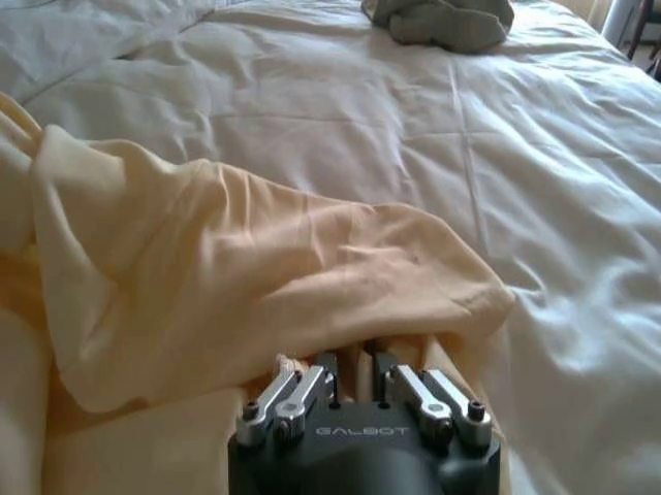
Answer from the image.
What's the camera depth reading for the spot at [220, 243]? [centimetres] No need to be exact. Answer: approx. 23 cm
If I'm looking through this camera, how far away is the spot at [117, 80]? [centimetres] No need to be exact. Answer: approx. 52 cm
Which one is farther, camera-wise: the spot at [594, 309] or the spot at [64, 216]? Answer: the spot at [594, 309]
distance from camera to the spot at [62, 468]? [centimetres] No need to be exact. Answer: approx. 18 cm
